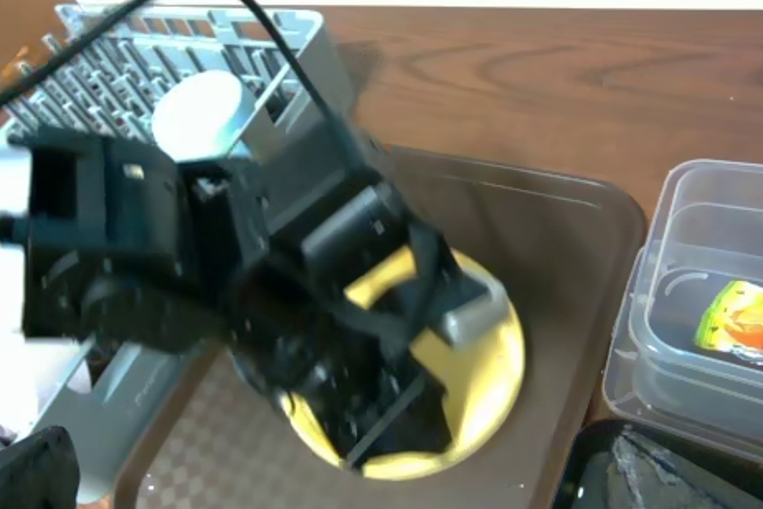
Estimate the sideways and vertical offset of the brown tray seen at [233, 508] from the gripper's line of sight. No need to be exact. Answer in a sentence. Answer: Along its own axes, the gripper should go toward the brown tray by 7 centimetres to the left and 24 centimetres down.
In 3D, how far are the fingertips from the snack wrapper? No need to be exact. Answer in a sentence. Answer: Measured at the fingertips, my distance to the snack wrapper is 35 centimetres.
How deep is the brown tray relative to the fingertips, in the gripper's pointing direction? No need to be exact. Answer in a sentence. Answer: Measured along the approach axis, the fingertips are short of the brown tray by 21 centimetres.
